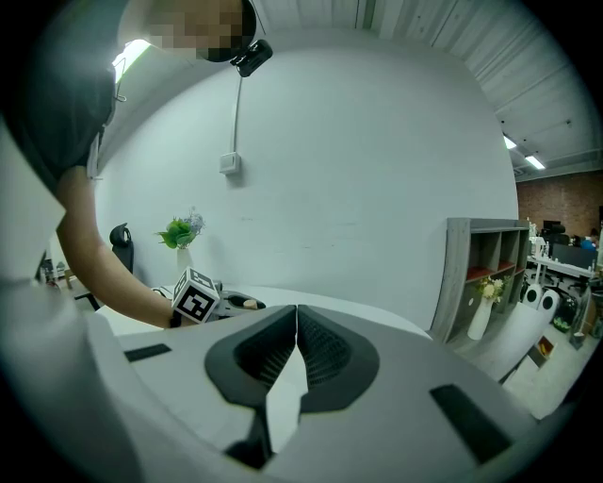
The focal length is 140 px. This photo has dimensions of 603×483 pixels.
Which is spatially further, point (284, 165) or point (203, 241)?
point (203, 241)

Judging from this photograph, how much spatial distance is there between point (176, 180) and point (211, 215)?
1.247 feet

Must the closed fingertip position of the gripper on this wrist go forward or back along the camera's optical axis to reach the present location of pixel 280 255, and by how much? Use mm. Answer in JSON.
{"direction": "forward", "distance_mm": 505}

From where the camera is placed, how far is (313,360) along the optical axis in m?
0.079

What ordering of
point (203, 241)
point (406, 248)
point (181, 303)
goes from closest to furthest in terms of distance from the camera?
point (181, 303) → point (406, 248) → point (203, 241)

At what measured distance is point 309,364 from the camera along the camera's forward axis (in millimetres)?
83

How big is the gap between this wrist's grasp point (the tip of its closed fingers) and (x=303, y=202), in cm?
51.4

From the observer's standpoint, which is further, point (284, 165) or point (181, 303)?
point (284, 165)

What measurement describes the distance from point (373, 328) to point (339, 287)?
560 millimetres

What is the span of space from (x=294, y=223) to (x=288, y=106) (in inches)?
22.67

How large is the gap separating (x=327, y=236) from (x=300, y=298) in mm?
270

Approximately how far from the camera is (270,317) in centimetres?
8.6

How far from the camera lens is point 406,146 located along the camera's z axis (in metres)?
0.492

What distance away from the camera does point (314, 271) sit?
60.0 centimetres

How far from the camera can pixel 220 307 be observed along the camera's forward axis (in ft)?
0.810

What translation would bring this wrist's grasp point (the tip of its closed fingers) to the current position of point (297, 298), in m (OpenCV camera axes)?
(-0.012, 0.176, 0.417)

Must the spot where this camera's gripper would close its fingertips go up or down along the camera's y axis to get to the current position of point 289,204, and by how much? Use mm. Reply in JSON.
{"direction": "up", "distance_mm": 199}

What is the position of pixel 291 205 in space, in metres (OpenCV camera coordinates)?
(-0.044, -0.141, 0.585)

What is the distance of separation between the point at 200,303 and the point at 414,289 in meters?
0.792

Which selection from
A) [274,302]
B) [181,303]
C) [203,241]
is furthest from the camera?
[203,241]

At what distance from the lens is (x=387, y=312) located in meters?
0.374

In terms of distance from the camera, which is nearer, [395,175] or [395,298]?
[395,175]

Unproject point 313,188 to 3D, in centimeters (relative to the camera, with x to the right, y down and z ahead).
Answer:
(4.5, -20.9, 56.7)

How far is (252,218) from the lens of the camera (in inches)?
24.09

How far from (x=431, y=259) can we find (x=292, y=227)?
658 millimetres

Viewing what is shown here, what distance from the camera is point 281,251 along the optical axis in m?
0.610

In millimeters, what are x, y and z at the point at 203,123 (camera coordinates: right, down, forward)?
(-586, -685, 600)
